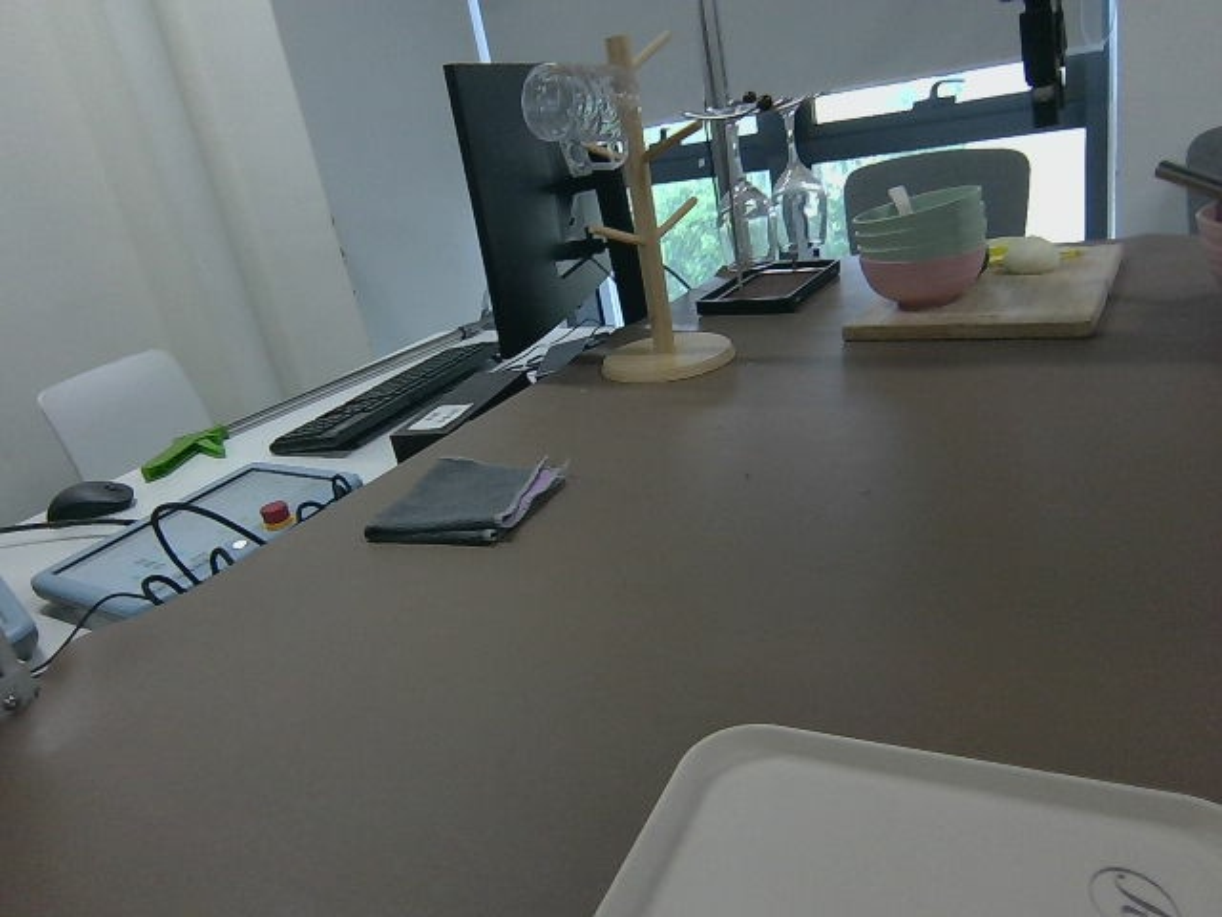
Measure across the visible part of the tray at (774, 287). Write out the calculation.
Actual span: about 16.1 cm
Edge pixels: (706, 294), (827, 283)
Span in pixels = sqrt((827 - 706)^2 + (294 - 283)^2) = 121 px
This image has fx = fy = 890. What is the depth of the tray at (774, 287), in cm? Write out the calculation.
Depth = focal length * actual span / span in pixels = 890 * 16.1 / 121 = 118.4 cm
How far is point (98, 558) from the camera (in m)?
0.928
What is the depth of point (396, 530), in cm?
67.0
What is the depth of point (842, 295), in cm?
112.2
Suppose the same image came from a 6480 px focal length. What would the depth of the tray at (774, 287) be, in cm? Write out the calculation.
Depth = focal length * actual span / span in pixels = 6480 * 16.1 / 121 = 862.2 cm
